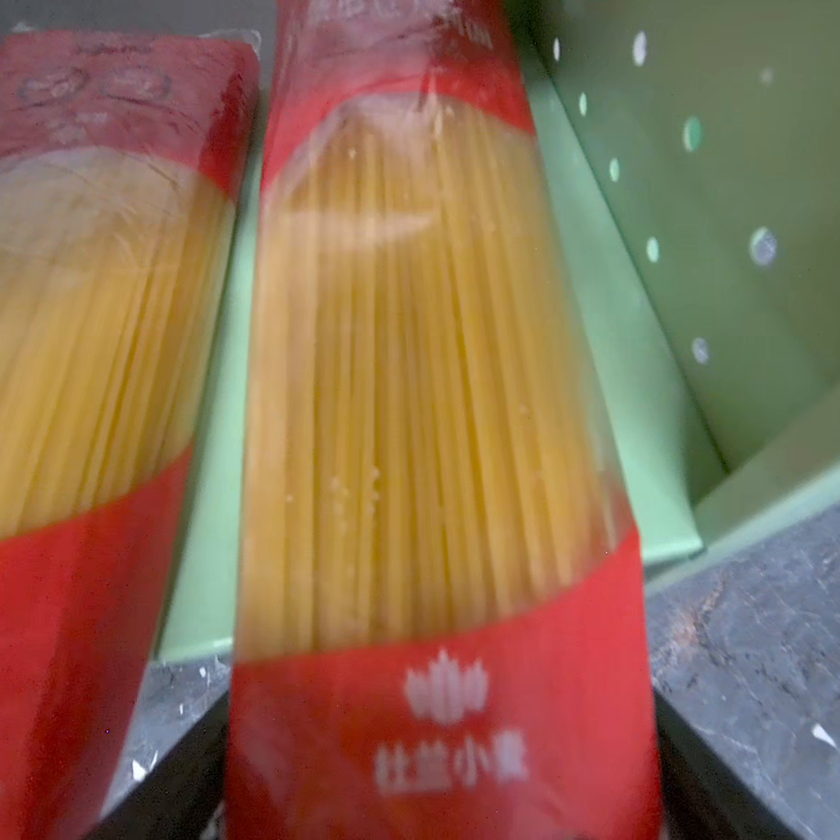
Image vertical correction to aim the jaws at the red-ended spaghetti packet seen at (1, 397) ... Up
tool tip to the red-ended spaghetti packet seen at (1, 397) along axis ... 0.03 m
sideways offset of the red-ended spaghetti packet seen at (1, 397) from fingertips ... Left by 0.09 m
